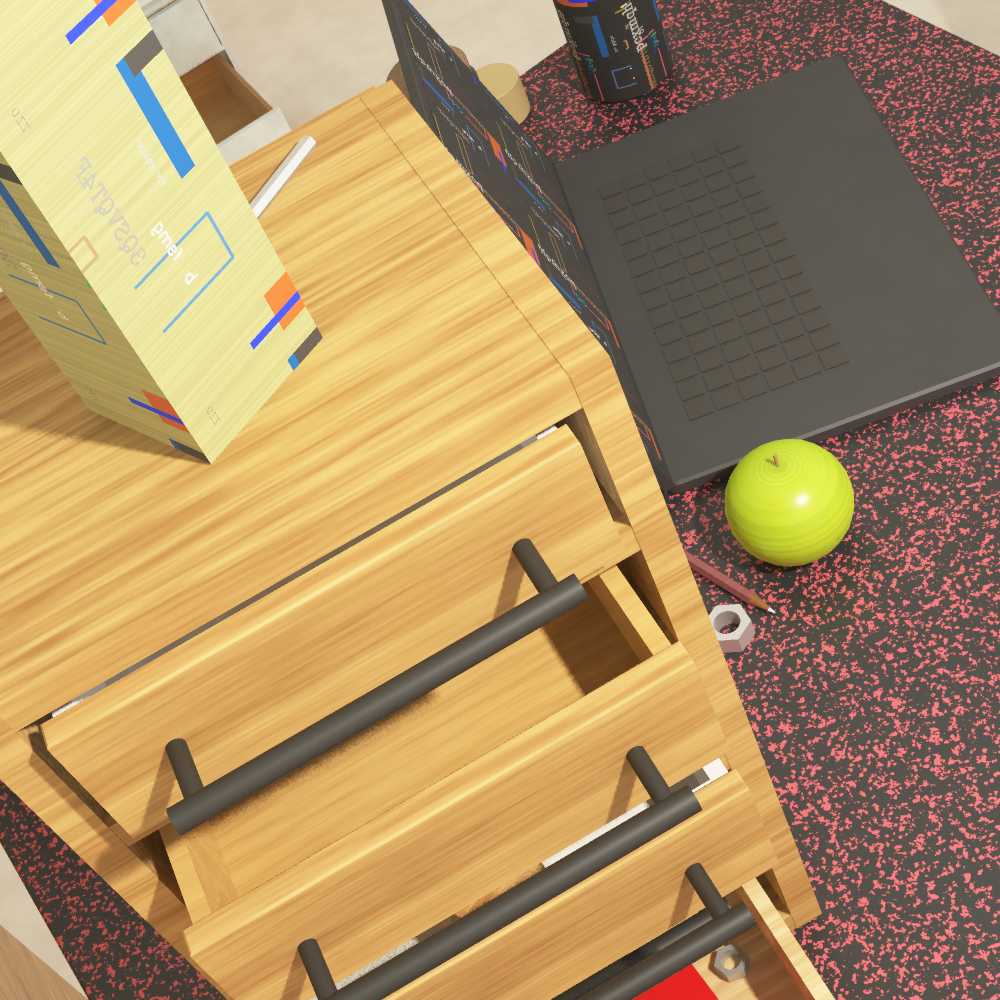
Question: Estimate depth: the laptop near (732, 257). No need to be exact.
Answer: approx. 49 inches

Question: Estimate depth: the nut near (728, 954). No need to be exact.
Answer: approx. 36 inches

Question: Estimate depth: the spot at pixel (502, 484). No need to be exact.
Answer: approx. 24 inches

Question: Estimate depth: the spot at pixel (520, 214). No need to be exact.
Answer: approx. 47 inches

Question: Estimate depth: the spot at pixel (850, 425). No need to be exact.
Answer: approx. 45 inches

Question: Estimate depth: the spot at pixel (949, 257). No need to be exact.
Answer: approx. 47 inches

